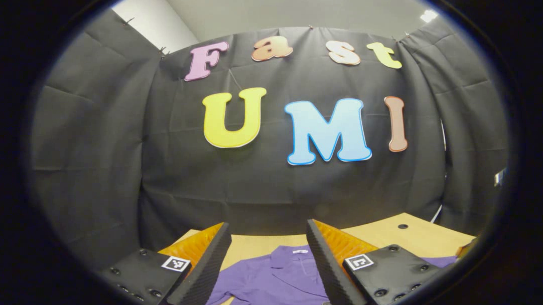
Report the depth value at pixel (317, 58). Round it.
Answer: 29 in
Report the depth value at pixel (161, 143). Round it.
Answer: 33 in
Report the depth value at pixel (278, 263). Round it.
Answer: 17 in
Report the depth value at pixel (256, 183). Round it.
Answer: 28 in
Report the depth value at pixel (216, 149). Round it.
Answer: 30 in
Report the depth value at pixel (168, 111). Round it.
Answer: 34 in
